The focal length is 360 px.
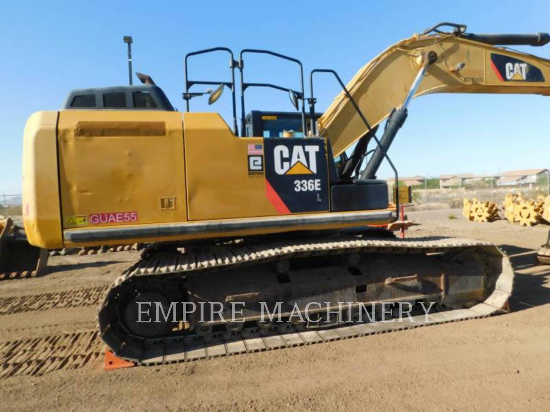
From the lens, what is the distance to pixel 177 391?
317 cm

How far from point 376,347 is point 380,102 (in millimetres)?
3290

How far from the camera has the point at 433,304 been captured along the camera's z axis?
4.75 metres

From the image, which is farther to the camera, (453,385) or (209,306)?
(209,306)

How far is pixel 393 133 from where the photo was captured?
5051 mm

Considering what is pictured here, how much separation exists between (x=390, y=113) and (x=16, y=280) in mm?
8271

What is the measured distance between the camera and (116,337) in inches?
149

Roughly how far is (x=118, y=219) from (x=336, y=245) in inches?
90.8

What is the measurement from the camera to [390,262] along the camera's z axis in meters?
4.60

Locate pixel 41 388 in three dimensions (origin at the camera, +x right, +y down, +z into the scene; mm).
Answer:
(-2105, 1651, 3283)

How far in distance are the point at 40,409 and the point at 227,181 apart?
2541mm

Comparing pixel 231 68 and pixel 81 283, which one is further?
pixel 81 283

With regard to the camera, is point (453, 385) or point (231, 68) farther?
point (231, 68)

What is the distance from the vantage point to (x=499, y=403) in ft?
9.09

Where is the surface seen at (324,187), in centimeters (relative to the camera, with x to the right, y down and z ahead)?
(56, -21, 418)

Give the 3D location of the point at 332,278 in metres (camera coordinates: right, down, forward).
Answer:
(0.69, 0.87, 4.35)

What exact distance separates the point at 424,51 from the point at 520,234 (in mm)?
8838

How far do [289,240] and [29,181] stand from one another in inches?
109

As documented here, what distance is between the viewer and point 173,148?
3709 millimetres

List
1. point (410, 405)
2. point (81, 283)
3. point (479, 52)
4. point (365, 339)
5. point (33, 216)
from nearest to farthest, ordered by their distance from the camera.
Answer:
point (410, 405) < point (33, 216) < point (365, 339) < point (479, 52) < point (81, 283)

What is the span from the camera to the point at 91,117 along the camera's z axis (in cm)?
360

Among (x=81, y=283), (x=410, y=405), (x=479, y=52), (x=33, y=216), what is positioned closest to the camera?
(x=410, y=405)

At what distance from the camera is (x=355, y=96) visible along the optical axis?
5.12m
